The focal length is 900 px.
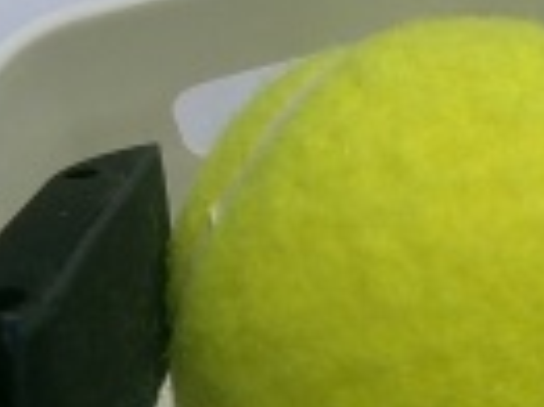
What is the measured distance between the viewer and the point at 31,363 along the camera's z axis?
77 mm

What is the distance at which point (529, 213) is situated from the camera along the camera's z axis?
0.084m

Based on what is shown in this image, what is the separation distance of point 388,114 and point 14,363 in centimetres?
4.2

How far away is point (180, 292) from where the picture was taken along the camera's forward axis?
10.5 centimetres

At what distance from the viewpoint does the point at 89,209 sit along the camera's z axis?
0.311 feet

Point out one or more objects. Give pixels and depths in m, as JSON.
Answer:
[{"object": "yellow tennis ball", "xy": [471, 321], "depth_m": 0.083}]

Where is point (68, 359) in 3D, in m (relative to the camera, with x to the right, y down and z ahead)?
(-0.017, 0.014, 0.082)

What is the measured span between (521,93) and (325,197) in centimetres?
2.3

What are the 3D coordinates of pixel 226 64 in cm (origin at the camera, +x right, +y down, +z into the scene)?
(-0.7, -2.3, 15.6)

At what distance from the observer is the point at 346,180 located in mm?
90

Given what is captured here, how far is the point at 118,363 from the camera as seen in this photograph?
94mm

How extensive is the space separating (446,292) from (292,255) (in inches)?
0.65

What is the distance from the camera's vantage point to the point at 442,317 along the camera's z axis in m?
0.084

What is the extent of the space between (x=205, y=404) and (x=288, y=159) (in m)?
0.029

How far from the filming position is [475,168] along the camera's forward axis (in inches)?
3.40
